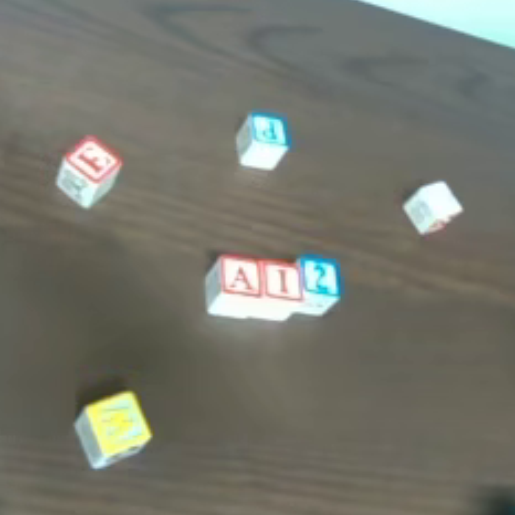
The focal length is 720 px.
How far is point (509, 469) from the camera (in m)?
0.524
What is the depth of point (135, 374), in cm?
45.1
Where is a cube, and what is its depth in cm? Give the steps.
Position in the image: (91, 164)
Edges: (67, 192), (111, 148)
Apparent size = √((111 − 67)² + (192 − 148)²) = 62 px
Actual size ≈ 4.2 cm
Depth = focal length × actual size / apparent size = 720 × 4.2 / 62 = 48.8 cm
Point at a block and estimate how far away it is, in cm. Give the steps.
Position in the image: (111, 425)
Edges: (82, 441), (141, 417)
Apparent size = √((141 − 82)² + (441 − 417)²) = 64 px
Actual size ≈ 3.6 cm
Depth = focal length × actual size / apparent size = 720 × 3.6 / 64 = 40.5 cm
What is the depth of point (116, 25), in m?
0.594
